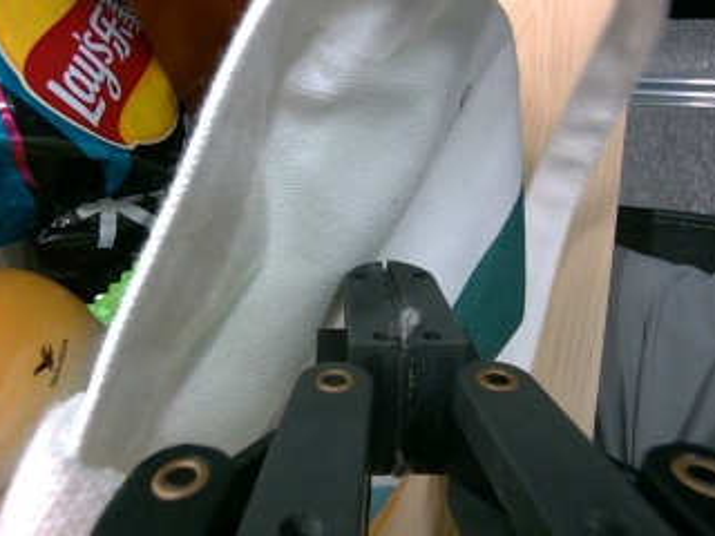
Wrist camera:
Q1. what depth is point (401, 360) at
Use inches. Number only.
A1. 3.1

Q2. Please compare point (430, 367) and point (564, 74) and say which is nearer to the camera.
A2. point (430, 367)

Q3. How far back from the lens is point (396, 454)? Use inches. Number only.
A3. 3.2

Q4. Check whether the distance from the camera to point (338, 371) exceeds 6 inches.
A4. No.

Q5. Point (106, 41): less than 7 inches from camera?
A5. Yes.

